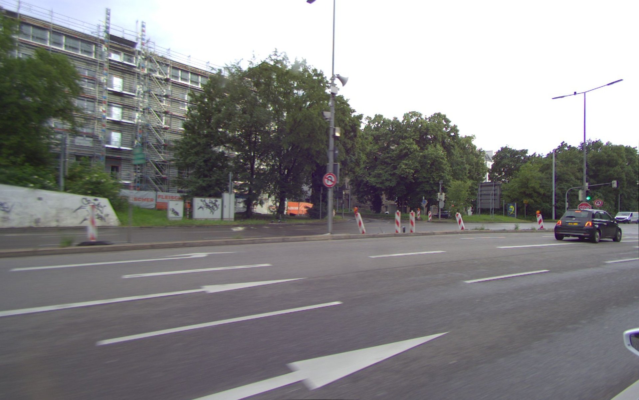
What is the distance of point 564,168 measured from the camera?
197 ft

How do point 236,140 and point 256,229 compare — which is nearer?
point 256,229

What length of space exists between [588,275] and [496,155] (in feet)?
270

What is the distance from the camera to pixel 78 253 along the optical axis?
8.29 meters

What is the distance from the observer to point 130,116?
39949mm

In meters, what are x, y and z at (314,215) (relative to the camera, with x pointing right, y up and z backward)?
(-0.76, -1.32, -33.68)

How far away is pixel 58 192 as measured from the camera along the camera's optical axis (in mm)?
19198

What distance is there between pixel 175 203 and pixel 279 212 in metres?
9.27

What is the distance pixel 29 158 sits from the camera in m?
20.7

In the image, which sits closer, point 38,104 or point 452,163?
point 38,104

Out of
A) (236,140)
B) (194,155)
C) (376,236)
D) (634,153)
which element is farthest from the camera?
(634,153)

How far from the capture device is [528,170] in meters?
60.1

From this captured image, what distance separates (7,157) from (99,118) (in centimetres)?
2037

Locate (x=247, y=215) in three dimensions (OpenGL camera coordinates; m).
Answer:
(-6.96, -1.18, -30.52)

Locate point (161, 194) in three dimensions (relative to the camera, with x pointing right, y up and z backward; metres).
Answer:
(-17.37, 0.79, -35.43)

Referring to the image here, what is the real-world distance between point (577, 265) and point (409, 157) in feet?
140

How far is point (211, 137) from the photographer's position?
2831cm

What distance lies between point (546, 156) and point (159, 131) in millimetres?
72488

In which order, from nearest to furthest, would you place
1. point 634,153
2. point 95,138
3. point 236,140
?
point 236,140 < point 95,138 < point 634,153

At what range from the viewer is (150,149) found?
41405mm

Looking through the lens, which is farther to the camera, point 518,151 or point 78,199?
point 518,151

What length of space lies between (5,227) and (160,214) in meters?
9.05

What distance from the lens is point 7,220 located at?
1786 centimetres
